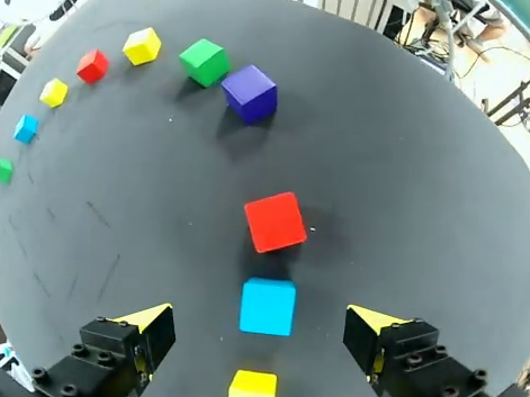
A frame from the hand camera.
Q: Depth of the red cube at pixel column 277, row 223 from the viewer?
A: ~13.5 cm
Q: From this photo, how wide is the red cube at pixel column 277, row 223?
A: ~3.0 cm
